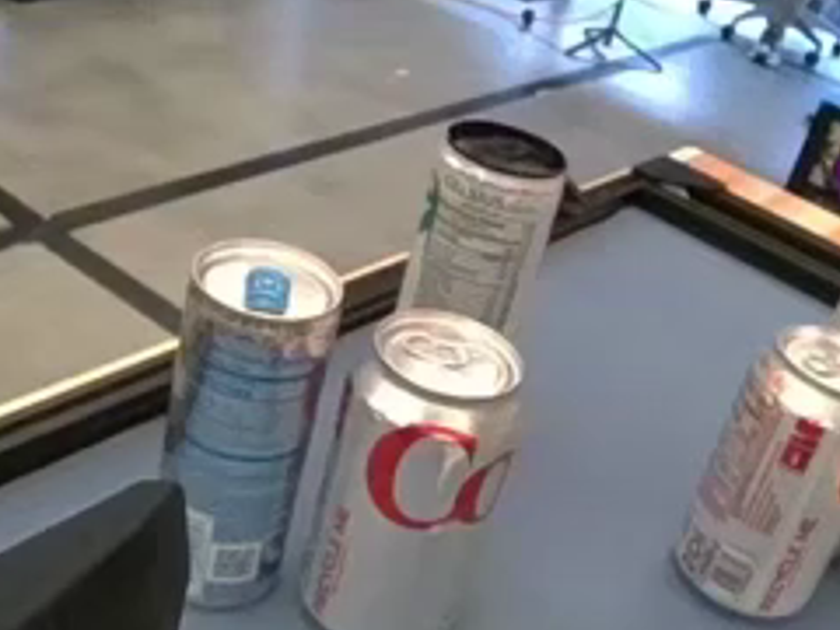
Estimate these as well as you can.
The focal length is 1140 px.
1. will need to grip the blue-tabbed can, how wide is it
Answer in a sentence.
That'd be about 2 in.
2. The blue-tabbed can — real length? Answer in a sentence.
I'd guess 6 in.
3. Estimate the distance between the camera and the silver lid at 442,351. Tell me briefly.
Somewhere near 16 in.
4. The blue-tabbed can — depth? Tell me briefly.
Looks like 15 in.
